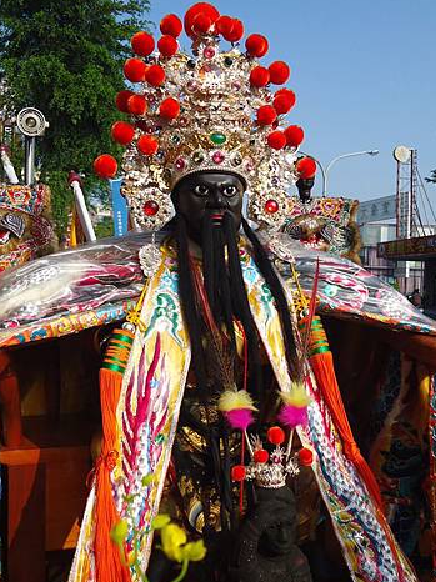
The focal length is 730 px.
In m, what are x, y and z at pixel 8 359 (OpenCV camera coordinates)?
(-0.77, 0.25, 2.64)

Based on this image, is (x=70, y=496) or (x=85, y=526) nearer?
(x=85, y=526)

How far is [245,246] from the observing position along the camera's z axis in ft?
10.3

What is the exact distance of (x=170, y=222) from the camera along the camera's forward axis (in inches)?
125

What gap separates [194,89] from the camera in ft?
9.73

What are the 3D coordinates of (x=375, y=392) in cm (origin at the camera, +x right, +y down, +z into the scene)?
(71, 46, 331)

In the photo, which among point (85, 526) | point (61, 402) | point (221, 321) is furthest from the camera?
point (61, 402)

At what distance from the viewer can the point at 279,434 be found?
2654mm

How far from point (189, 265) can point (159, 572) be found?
1.19 meters

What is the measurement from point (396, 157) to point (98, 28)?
63.8 ft

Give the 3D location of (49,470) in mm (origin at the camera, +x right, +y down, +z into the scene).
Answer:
(-716, 761, 3081)

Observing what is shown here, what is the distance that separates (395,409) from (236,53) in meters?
1.66

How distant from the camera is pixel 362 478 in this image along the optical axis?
2.76 m

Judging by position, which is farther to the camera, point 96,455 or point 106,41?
point 106,41

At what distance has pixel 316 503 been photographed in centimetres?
317

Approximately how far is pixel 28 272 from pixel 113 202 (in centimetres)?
351

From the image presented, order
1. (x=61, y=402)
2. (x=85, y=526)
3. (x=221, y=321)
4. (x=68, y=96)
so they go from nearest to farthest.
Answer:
(x=85, y=526) → (x=221, y=321) → (x=61, y=402) → (x=68, y=96)

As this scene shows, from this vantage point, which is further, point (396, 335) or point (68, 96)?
point (68, 96)

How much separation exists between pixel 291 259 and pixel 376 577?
1294 millimetres

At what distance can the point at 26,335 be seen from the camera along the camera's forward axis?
2547mm

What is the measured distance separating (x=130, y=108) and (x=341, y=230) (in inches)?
153

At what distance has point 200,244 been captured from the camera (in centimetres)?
301

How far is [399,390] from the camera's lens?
3135mm
